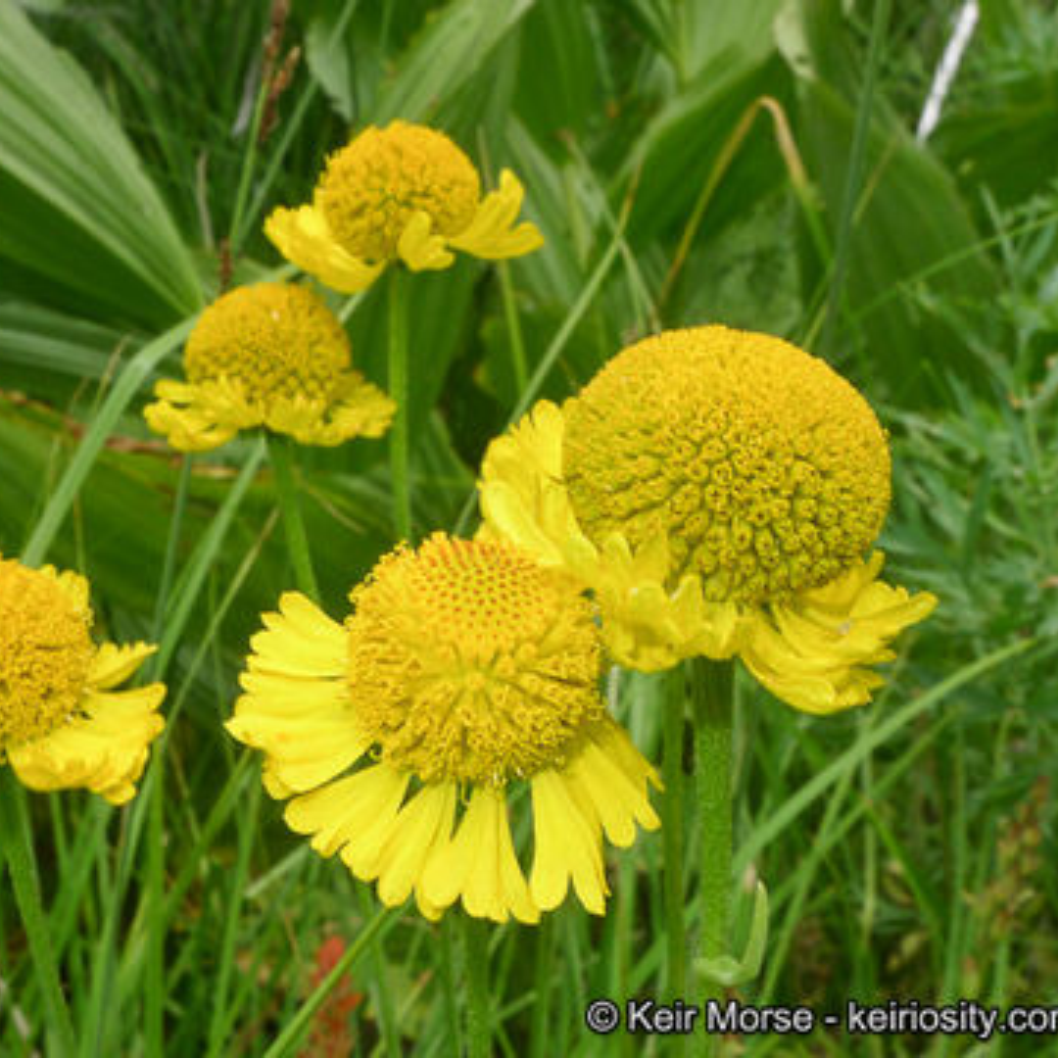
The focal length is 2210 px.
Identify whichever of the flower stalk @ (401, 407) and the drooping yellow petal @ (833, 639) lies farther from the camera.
the flower stalk
